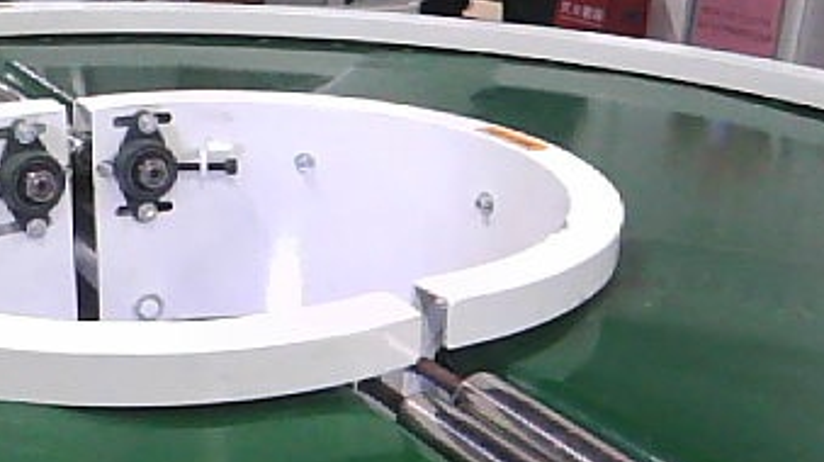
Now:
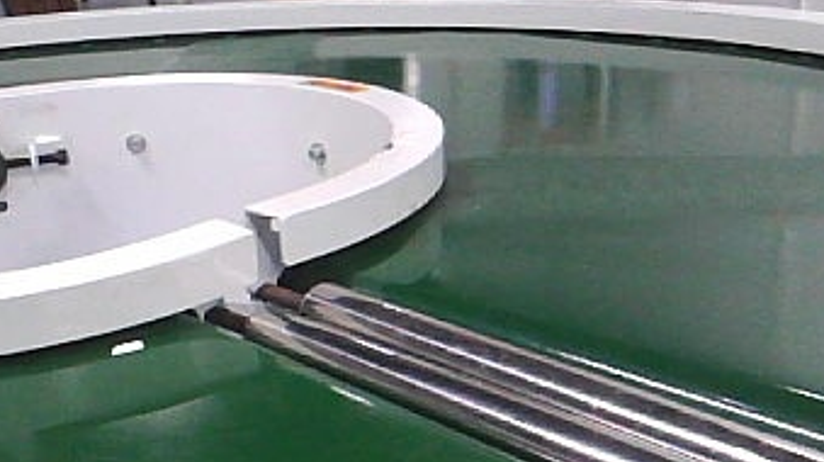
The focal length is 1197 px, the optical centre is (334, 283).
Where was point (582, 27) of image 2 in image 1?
[773, 94]
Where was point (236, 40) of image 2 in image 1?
[414, 54]
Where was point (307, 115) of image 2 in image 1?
[480, 165]
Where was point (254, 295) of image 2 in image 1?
[409, 367]
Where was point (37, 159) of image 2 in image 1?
[207, 165]
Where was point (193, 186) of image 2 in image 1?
[354, 213]
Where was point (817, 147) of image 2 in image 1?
out of view
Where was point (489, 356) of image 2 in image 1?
out of view
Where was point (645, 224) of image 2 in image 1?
out of view
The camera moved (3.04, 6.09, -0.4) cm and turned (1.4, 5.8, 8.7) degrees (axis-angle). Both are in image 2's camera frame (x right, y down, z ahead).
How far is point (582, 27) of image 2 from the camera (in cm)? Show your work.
Match in image 1: (773, 94)
Lens distortion: small
Without the rotation = (773, 94) rotated by (-1.4, -5.8, -8.7) degrees = (609, 76)
Parallax in y = 76 − 27 = 49 px
Pixels from centre = 76 − 283 = -207 px
Depth = (focal length × move down − pixels from centre × move ahead) / parallax = (1197 × 6.09 − (-207) × (-0.4)) / 49 = (7289.73 − 82.8) / 49 = 7206.93 / 49 = 147.1 cm
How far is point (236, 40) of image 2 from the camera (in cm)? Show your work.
Match in image 1: (414, 54)
Lens distortion: small
Without the rotation = (414, 54) rotated by (-1.4, -5.8, -8.7) degrees = (260, 84)
Parallax in y = 84 − 40 = 44 px
Pixels from centre = 84 − 283 = -199 px
Depth = (focal length × move down − pixels from centre × move ahead) / parallax = (1197 × 6.09 − (-199) × (-0.4)) / 44 = (7289.73 − 79.6) / 44 = 7210.13 / 44 = 163.9 cm
